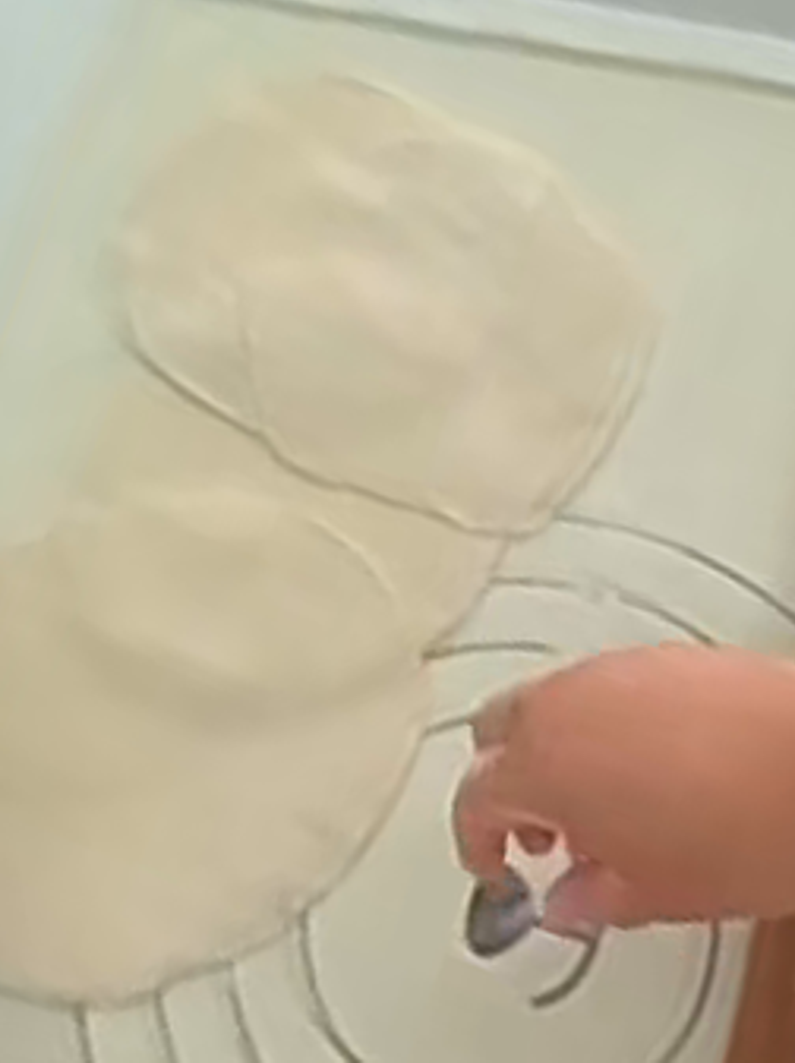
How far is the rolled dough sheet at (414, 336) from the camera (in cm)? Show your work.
Edges: (139, 193), (631, 406)
True size ≈ 20.4 cm
Apparent size = √((631 - 139)² + (406 - 193)²) = 536 px
Focal length ≈ 2030 px
Distance = focal length × true size / apparent size = 2030 × 20.4 / 536 = 77.3 cm
